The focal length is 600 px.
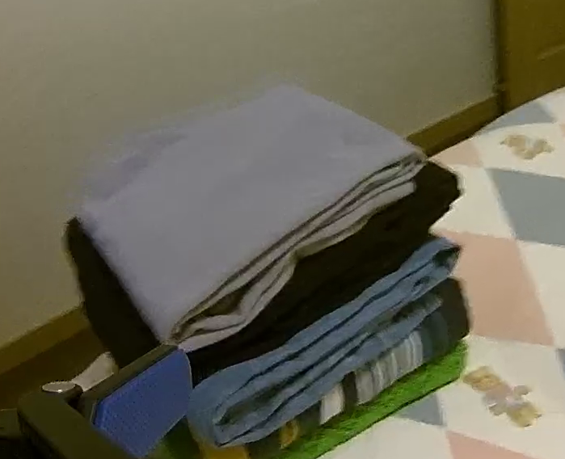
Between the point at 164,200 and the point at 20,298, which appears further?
the point at 20,298

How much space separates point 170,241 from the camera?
403 mm

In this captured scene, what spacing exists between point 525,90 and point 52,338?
1641mm

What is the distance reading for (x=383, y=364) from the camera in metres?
0.454

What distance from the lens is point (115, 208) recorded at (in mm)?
461

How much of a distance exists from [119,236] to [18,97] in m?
0.992

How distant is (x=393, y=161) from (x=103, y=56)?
1087 mm

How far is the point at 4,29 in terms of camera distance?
3.823 feet

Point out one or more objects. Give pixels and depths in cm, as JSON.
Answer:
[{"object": "grey garment", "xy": [229, 185], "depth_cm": 42.5}]

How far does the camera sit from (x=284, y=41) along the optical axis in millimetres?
1506

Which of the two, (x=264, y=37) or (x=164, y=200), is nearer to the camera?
(x=164, y=200)

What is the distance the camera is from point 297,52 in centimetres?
153.4

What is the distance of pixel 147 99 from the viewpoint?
4.620 feet

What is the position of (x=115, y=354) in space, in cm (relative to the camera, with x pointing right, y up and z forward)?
(-11.7, -8.5, 40.3)

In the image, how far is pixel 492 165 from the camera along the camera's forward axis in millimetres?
722

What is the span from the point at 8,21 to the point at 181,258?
1050mm

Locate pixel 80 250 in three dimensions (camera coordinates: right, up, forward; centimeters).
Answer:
(-17.3, -1.8, 49.8)
